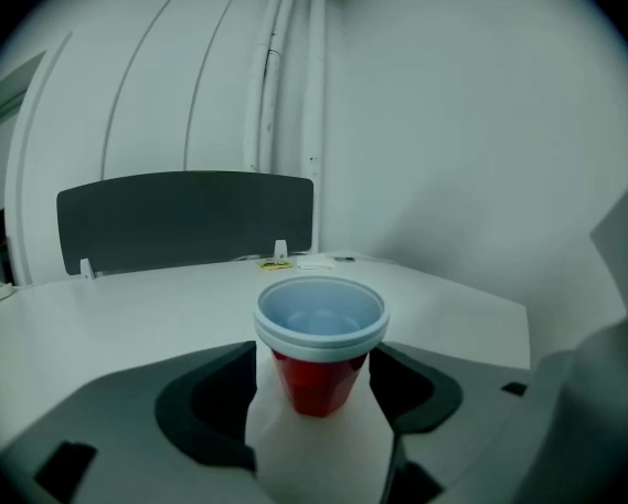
Looking at this photo, what's the depth of the spot at (x=220, y=160)? Measure in cm. Format: JSON Answer: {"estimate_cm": 48.3}
Need the closer of the spot at (x=294, y=250) and the red paper cup near (x=320, y=313) to the camera. Format: JSON Answer: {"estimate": "red paper cup near (x=320, y=313)"}
How far does the spot at (x=309, y=298) lie from the point of view of this shot? Measure in cm. Format: JSON Answer: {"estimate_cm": 9.8}
Find the depth of the spot at (x=242, y=178). Measure in cm. Format: JSON Answer: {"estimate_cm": 41.8}
Is the spot at (x=295, y=297) or is the spot at (x=246, y=335) the farther one from the camera? Format: JSON Answer: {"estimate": "spot at (x=246, y=335)"}
From this vantage point, how far off is the spot at (x=433, y=143)? Measure in cm. Format: JSON Answer: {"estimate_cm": 41.5}
